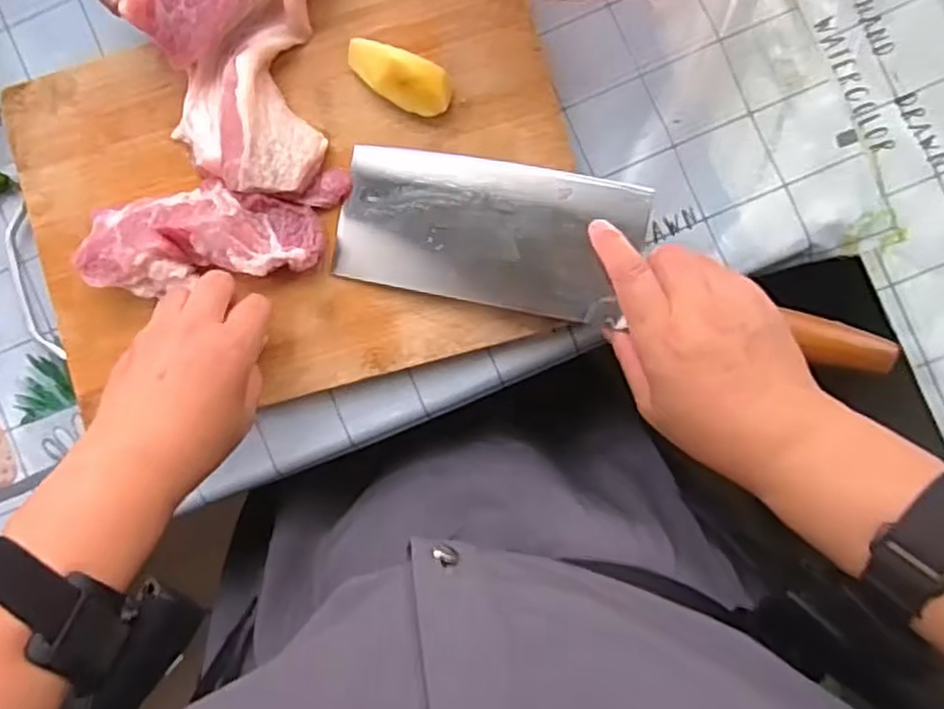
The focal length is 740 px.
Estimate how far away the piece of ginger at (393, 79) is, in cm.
44.1
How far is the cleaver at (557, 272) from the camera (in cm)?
42.1
